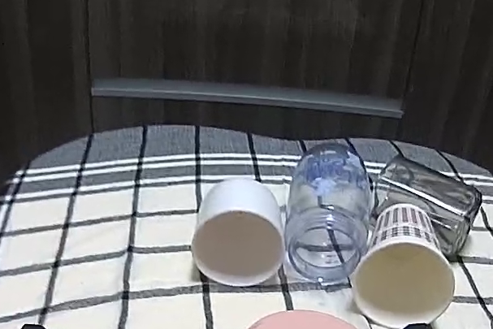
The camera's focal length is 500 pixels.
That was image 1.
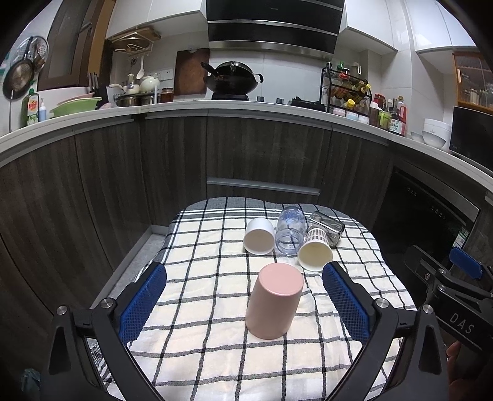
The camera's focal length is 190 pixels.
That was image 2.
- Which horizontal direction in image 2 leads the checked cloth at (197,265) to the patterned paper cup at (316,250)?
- right
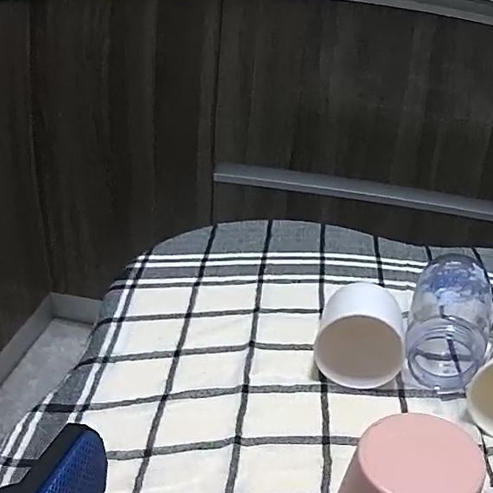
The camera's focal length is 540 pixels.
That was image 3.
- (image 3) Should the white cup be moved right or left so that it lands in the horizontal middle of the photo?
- left
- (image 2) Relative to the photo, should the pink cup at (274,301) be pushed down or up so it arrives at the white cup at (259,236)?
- up
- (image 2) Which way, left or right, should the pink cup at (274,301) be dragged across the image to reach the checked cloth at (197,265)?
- left
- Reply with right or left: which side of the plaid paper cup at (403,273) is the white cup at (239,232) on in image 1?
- left
